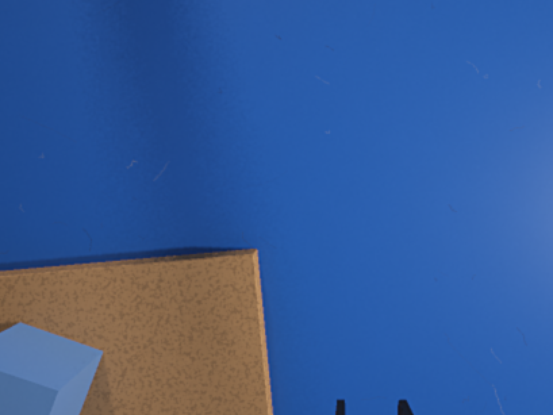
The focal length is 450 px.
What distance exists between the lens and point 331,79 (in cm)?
28.9

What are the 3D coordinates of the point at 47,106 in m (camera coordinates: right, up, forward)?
(-0.141, 0.063, 0.300)

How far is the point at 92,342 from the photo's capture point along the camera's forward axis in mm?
286

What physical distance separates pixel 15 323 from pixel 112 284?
6.2 centimetres

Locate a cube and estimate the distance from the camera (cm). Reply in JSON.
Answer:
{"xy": [11, 396], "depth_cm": 23.6}

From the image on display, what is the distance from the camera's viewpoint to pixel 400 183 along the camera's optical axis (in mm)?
291

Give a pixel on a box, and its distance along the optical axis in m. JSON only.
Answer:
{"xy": [145, 333], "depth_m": 0.284}

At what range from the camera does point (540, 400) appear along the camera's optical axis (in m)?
0.295

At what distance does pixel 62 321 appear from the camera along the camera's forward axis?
0.938ft

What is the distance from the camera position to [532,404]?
296 millimetres

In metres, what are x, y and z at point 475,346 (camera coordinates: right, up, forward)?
(0.139, -0.097, 0.295)

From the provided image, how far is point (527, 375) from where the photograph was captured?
0.966 feet

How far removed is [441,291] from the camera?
294 millimetres

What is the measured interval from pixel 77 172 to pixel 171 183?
5.8 cm
